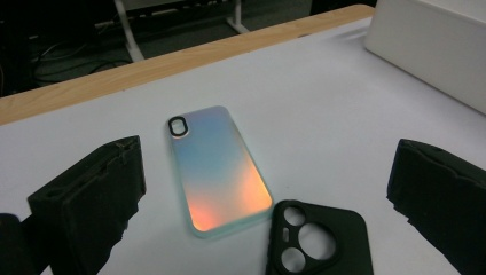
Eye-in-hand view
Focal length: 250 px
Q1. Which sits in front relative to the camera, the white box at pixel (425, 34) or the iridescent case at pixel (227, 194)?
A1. The iridescent case is nearer.

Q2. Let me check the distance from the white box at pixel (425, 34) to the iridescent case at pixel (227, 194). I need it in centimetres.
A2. ~33.1 centimetres

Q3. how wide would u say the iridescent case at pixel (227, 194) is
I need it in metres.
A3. My estimate is 0.074 metres.

